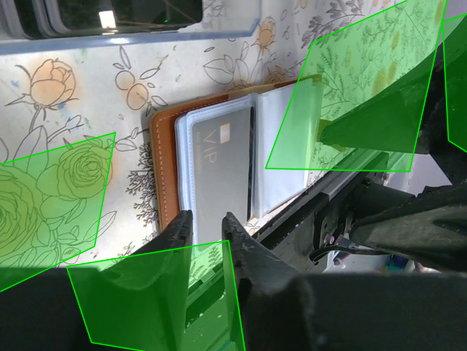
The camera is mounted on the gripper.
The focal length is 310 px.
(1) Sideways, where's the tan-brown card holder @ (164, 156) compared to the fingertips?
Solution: Left by 0.022m
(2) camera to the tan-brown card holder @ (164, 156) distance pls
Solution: 0.165m
